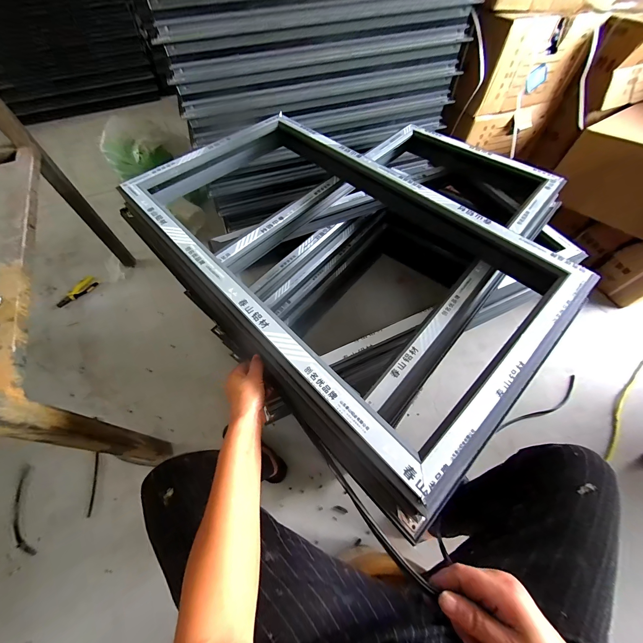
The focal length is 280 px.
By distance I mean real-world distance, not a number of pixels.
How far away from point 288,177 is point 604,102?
1.245m

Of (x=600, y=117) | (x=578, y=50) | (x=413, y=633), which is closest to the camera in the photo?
(x=413, y=633)

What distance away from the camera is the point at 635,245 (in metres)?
1.015

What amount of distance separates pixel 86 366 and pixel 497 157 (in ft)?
5.118

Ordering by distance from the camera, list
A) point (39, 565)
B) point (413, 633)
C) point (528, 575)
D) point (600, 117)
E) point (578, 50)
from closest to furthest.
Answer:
1. point (413, 633)
2. point (528, 575)
3. point (39, 565)
4. point (578, 50)
5. point (600, 117)

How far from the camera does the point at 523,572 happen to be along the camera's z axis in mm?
389

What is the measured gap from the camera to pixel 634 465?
83.8 centimetres

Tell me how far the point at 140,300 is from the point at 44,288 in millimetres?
488

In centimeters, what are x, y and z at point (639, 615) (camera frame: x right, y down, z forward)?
(80.5, 74.5, 71.2)

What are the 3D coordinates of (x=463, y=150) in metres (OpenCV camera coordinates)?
(0.430, -0.518, 0.852)

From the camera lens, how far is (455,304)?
21.26 inches

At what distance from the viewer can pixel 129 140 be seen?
4.628 ft

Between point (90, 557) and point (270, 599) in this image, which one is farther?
point (90, 557)

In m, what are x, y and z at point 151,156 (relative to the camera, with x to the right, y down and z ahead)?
(-0.888, -0.862, 1.465)

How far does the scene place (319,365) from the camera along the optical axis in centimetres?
40.3

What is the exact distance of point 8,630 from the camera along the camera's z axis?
70.3cm

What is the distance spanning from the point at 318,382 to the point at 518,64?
4.081 ft

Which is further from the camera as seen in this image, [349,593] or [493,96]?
[493,96]

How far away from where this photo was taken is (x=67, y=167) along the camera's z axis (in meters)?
1.768

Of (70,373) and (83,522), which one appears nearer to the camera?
(83,522)

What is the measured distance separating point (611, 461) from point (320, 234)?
1.151 metres

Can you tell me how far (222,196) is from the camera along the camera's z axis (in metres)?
1.030

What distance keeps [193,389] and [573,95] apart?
68.97 inches
